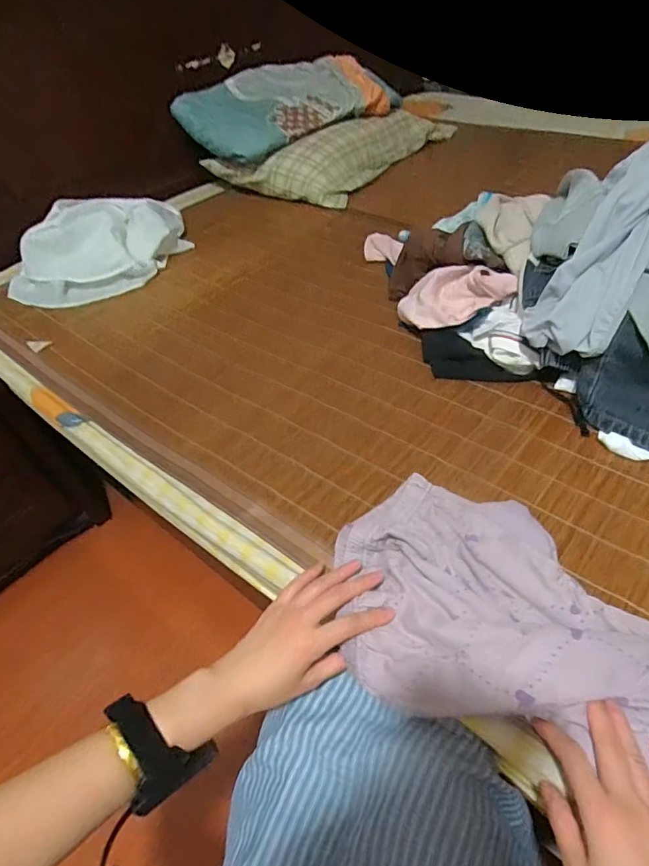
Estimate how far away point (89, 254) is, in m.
0.934
